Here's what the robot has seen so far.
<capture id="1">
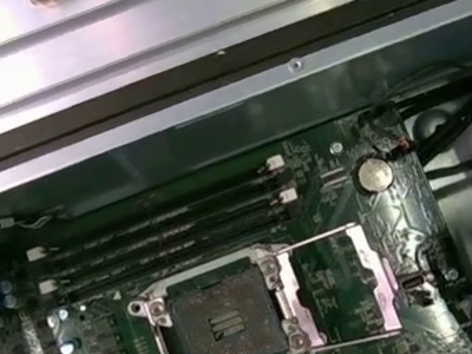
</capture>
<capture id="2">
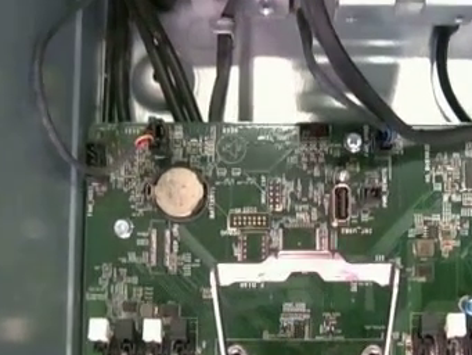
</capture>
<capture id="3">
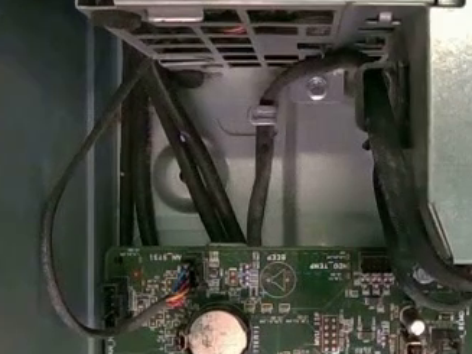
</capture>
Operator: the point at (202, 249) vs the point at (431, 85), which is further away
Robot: The point at (202, 249).
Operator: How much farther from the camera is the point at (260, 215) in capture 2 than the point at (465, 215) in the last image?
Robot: 11.4 centimetres.
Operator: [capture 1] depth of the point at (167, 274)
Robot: 32.0 centimetres.
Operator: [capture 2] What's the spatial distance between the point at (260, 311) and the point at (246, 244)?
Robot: 2.8 centimetres.
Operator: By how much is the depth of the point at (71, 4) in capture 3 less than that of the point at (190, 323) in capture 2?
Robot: 3.9 centimetres.
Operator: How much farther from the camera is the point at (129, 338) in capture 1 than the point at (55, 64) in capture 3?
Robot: 14.4 centimetres.
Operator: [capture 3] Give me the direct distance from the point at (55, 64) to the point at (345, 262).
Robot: 11.2 centimetres.
